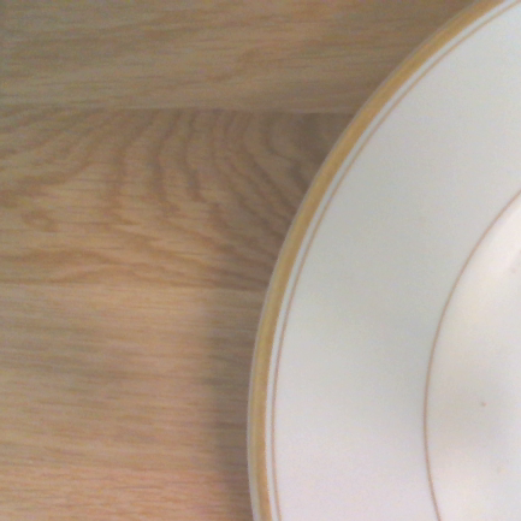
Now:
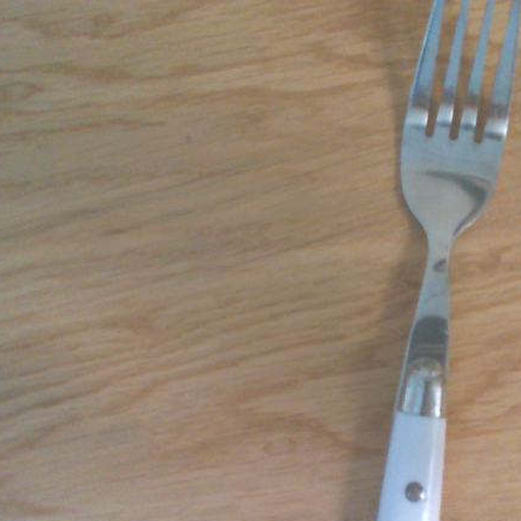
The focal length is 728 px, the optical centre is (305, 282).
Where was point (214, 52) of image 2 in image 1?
out of view
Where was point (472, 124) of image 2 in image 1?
out of view
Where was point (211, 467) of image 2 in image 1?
out of view
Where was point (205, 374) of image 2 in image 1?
out of view
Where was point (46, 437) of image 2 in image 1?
out of view
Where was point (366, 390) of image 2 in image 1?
out of view
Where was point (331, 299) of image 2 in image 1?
out of view
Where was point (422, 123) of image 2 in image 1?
out of view
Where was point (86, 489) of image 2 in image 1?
out of view
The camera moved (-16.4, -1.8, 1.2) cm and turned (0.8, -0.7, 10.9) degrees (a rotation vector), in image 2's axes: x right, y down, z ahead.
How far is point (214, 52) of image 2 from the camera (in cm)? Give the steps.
Same point in image 1: out of view, so can't triangulate
Estimated depth ≈ 21.4 cm
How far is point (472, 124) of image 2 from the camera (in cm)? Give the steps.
Same point in image 1: out of view, so can't triangulate
Estimated depth ≈ 20.4 cm
